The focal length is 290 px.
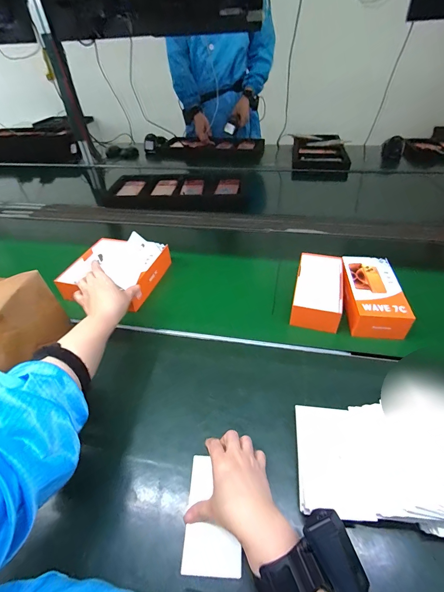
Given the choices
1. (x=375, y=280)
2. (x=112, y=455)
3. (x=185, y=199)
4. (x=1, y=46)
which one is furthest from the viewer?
(x=1, y=46)

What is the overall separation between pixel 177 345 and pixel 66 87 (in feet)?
4.446

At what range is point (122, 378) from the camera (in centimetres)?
48.7

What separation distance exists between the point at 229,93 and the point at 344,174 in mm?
711

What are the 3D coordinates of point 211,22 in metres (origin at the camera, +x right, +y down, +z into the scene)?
(-0.032, -0.876, 0.953)

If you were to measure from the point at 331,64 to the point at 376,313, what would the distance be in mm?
1325

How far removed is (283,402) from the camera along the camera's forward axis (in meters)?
0.442

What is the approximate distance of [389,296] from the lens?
0.533 m

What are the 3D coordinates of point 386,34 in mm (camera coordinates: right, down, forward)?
(642, -1018, 1154)

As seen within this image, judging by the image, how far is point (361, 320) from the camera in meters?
0.517

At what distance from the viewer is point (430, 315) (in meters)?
0.629

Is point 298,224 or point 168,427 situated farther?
point 298,224

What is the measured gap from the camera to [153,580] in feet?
1.056

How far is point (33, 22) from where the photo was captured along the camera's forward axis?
1063 mm

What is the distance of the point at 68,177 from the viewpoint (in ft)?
5.291

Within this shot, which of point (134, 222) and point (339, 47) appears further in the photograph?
point (339, 47)

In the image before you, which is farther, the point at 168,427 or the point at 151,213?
the point at 151,213

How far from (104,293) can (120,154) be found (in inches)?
47.69

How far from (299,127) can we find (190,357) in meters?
1.464

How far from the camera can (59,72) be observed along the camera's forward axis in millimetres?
1214

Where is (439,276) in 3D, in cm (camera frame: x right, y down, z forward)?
(49.4, -4.3, 66.7)

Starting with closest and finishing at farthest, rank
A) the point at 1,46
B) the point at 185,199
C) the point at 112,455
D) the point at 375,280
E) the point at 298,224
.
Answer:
the point at 112,455 < the point at 375,280 < the point at 298,224 < the point at 185,199 < the point at 1,46

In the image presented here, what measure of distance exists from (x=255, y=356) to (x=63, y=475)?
1.034 feet
